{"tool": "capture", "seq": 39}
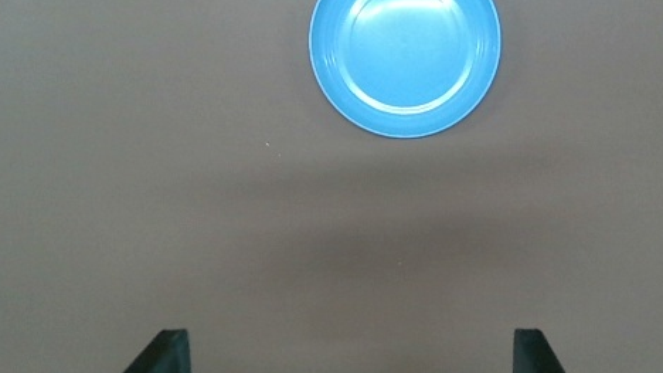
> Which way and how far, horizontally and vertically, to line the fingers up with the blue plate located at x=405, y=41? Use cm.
2.8 cm right, then 12.2 cm up
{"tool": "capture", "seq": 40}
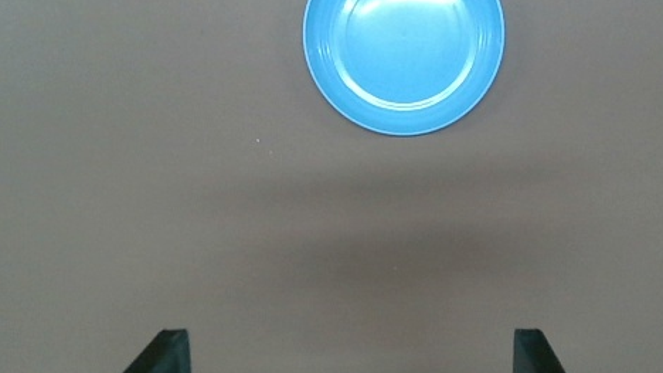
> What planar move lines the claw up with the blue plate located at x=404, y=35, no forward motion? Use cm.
2.6 cm right, then 12.7 cm up
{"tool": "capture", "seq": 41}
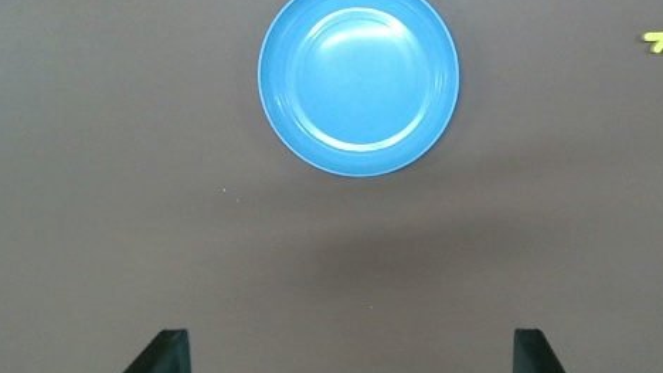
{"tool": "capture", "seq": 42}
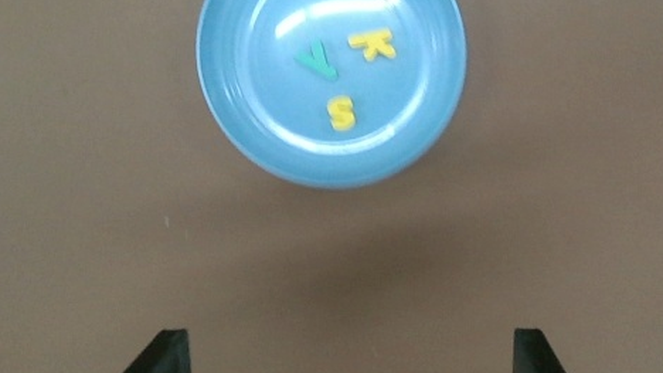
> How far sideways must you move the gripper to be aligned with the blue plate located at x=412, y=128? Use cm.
2.9 cm right
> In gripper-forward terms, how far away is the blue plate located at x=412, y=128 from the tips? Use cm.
approximately 26.7 cm
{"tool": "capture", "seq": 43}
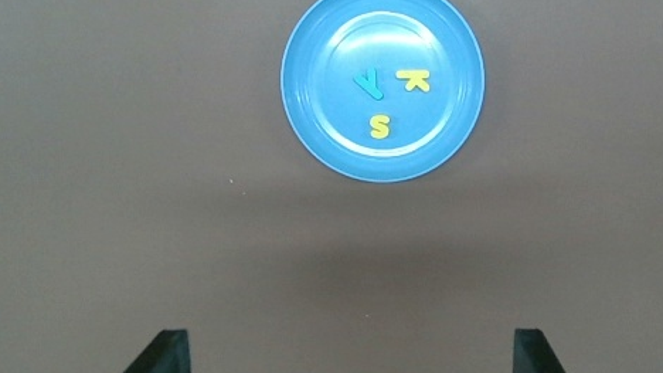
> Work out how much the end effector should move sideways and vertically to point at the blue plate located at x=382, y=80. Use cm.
0.4 cm right, then 8.2 cm up
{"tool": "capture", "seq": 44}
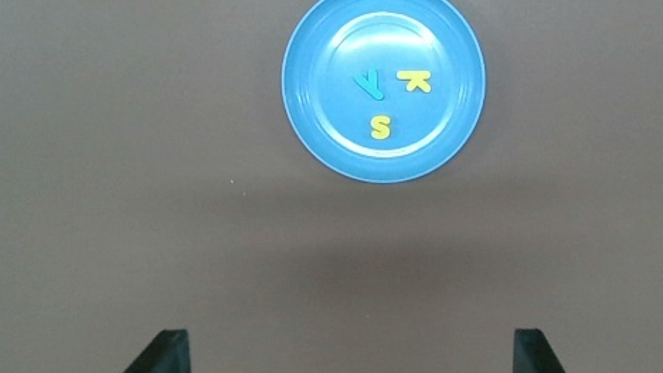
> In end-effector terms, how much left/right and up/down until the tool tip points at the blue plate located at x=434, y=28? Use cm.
5.5 cm right, then 13.2 cm up
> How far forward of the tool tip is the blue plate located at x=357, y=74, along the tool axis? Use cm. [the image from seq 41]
approximately 39.9 cm
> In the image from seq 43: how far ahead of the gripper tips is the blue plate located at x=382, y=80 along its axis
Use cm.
approximately 39.3 cm
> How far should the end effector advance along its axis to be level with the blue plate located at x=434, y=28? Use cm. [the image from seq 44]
approximately 38.9 cm
